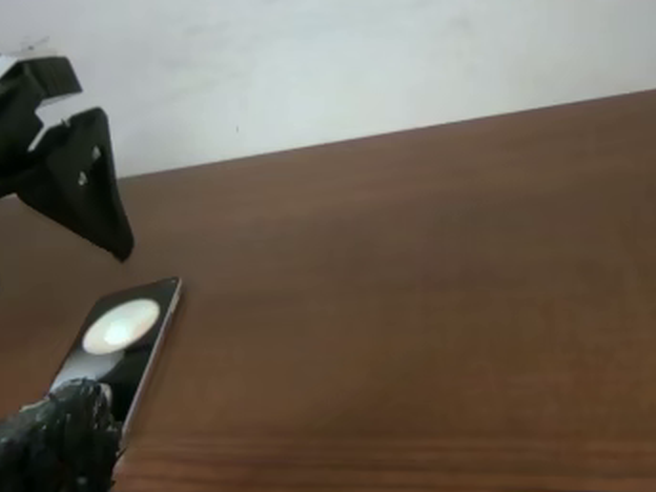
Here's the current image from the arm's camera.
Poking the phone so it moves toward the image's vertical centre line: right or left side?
left
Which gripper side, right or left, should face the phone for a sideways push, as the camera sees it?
left
